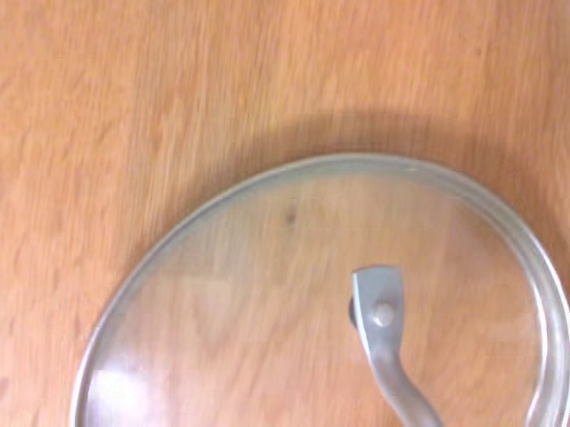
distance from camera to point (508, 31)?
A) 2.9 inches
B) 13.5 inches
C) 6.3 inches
C)
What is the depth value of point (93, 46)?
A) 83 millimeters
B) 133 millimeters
B)
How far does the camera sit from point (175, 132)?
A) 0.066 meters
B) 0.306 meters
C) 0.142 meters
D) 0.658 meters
C)
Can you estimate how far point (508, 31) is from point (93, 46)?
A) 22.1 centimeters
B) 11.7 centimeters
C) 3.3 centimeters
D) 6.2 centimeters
B)
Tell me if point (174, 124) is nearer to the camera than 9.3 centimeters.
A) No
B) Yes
A)
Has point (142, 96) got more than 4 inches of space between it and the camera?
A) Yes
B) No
A)
